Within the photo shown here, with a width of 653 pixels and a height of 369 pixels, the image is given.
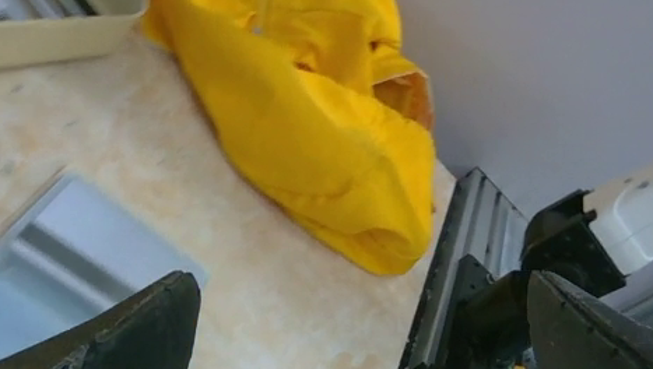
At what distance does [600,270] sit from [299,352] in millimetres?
227

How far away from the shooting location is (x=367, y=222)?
425 millimetres

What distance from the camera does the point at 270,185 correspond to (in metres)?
0.438

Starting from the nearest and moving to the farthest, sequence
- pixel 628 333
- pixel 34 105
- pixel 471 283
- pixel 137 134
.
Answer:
pixel 628 333 → pixel 34 105 → pixel 137 134 → pixel 471 283

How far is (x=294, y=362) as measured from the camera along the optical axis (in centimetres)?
37.5

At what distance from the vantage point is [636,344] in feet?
0.300

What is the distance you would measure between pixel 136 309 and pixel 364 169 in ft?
1.014

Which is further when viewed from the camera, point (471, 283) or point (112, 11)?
point (471, 283)

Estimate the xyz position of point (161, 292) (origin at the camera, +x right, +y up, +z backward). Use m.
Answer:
(-0.034, -0.022, -0.125)

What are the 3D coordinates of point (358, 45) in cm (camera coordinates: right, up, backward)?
(3.0, 12.4, -54.7)

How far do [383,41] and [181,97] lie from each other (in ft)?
0.712

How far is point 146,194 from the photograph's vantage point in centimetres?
37.8

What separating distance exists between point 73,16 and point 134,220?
0.477ft

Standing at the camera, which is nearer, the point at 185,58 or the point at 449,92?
the point at 185,58

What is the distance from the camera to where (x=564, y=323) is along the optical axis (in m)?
0.116

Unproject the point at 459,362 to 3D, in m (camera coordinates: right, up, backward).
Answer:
(0.107, -0.144, -0.476)

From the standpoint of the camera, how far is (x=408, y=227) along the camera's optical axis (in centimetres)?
44.3

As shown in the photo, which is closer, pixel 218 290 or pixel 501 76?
pixel 218 290

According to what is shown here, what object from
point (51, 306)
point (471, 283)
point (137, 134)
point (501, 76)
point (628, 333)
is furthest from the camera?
point (501, 76)

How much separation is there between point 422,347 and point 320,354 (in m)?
0.113

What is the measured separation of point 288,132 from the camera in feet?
1.377

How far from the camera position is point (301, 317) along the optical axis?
404 millimetres

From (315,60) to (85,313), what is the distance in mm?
336
